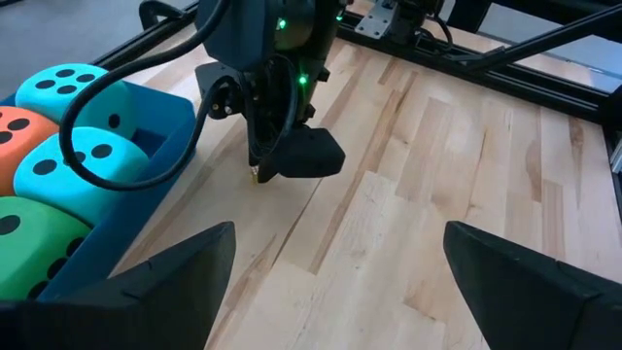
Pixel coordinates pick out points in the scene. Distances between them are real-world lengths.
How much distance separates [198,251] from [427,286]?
11.60 inches

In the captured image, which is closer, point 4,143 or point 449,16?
point 4,143

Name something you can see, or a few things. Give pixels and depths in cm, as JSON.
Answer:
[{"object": "blue tray", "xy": [170, 146], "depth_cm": 32.8}]

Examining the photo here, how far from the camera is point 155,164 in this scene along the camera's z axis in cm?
31.3

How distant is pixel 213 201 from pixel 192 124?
9.1 cm

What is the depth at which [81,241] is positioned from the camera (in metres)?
0.254

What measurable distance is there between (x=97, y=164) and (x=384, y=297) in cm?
29.0

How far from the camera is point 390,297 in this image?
1.016 feet

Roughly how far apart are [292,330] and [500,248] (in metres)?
0.243

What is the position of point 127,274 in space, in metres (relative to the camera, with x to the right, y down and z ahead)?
(-0.041, 0.021, 0.068)

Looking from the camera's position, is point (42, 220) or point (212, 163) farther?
point (212, 163)

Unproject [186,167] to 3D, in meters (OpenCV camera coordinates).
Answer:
(-0.154, -0.012, 0.380)

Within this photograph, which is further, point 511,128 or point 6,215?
point 511,128

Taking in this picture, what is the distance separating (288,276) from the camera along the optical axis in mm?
312

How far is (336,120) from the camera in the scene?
457 millimetres

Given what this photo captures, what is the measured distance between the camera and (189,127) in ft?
1.162

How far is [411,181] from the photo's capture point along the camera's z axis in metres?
0.401

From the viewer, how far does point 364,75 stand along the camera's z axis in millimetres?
530
